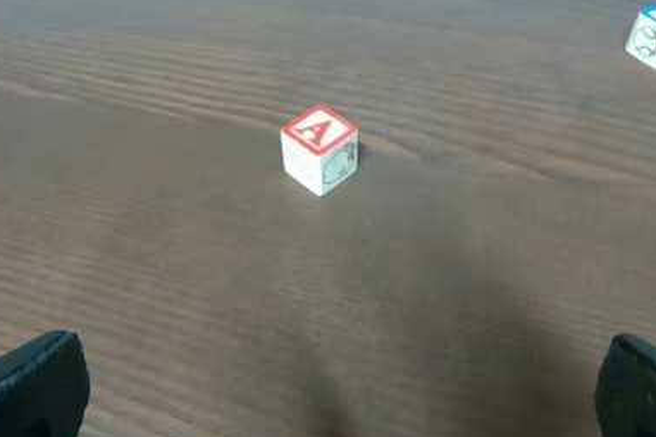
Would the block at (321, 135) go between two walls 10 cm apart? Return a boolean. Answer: true
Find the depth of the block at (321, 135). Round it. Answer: Depth: 29 cm.
